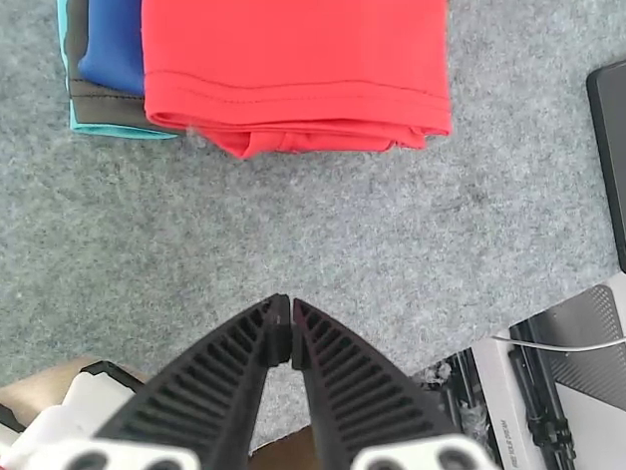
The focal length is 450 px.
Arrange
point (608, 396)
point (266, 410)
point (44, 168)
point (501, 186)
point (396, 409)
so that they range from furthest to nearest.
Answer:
point (608, 396) > point (501, 186) > point (266, 410) > point (44, 168) > point (396, 409)

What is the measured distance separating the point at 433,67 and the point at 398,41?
0.02 metres

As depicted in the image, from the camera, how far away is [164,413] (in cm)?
8.3

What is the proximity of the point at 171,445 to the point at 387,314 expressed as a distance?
9.34 inches

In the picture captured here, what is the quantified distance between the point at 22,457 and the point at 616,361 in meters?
0.95

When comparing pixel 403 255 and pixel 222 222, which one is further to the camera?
pixel 403 255

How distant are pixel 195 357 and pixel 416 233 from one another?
8.81 inches

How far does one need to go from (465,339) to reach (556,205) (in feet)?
0.40

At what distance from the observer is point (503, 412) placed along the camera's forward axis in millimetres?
1092

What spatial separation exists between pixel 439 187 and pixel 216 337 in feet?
0.75

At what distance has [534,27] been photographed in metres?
0.31

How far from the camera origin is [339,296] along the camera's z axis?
0.29 metres

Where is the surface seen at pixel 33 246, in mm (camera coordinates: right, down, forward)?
(-144, 6, 235)

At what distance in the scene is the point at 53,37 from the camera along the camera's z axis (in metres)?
0.23

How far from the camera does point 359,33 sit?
189 millimetres

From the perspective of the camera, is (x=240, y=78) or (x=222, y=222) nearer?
(x=240, y=78)

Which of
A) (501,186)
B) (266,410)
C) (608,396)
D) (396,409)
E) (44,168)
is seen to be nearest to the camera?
(396,409)

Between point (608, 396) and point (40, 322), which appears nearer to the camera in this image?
point (40, 322)

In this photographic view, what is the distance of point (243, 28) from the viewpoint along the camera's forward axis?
0.593 ft

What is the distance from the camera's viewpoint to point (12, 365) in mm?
236

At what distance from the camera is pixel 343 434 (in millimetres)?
81

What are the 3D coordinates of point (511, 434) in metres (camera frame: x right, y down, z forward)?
(0.485, 0.487, 1.091)

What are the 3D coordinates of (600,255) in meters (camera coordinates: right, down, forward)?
(0.226, 0.016, 0.350)
